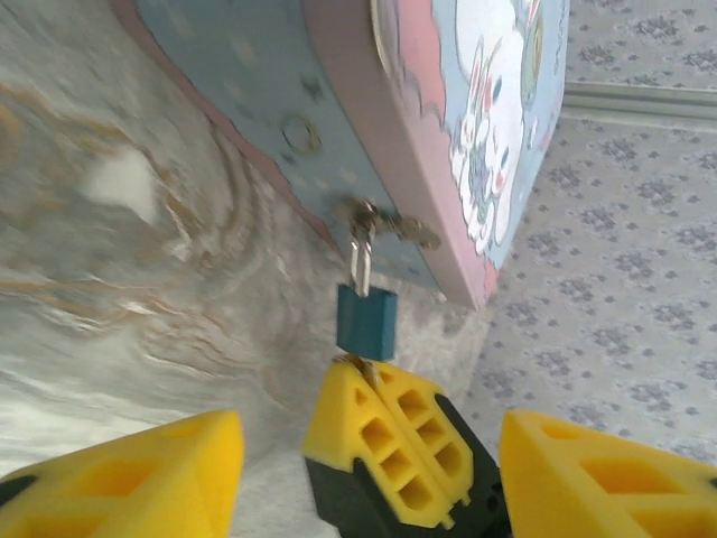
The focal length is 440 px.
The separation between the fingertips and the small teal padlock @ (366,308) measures 58mm.
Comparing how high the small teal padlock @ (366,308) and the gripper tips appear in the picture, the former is higher.
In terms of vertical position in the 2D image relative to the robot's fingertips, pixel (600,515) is further down.
